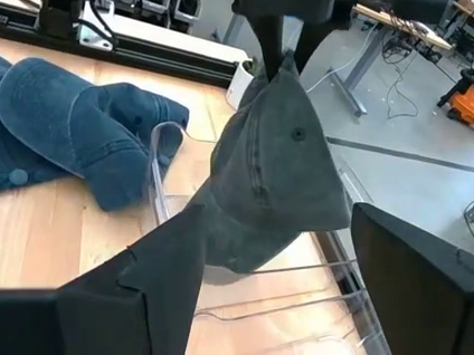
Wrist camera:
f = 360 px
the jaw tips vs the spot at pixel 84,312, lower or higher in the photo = higher
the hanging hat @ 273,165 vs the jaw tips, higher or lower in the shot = higher
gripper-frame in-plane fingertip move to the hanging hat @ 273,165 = 0.012 m to the right; 0.044 m down
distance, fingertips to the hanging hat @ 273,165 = 0.155 m
